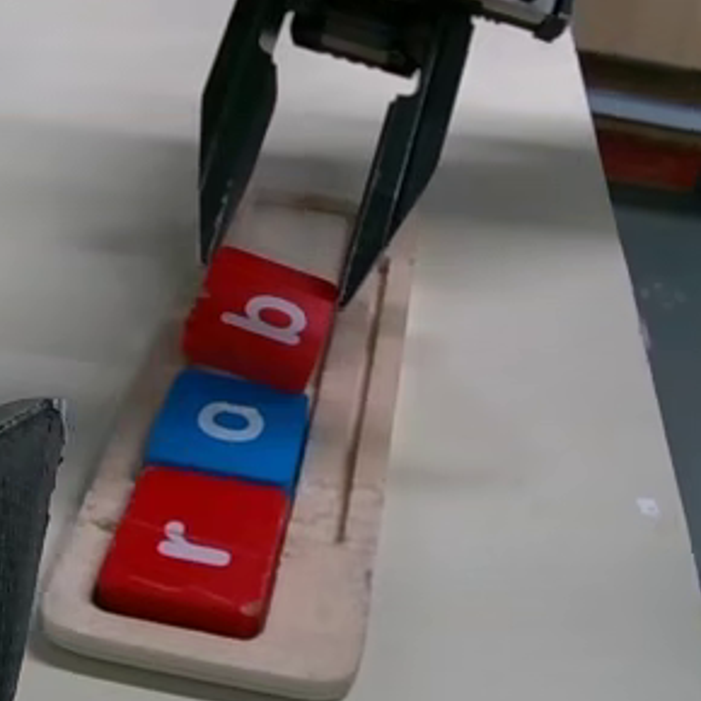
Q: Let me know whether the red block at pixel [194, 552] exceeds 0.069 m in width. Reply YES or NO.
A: NO.
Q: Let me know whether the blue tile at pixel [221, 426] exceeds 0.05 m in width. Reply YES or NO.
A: NO.
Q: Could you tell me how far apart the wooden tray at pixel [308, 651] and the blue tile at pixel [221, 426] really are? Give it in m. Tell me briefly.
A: ~0.055 m
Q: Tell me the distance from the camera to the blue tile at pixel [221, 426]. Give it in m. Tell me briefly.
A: 0.208 m, roughly.
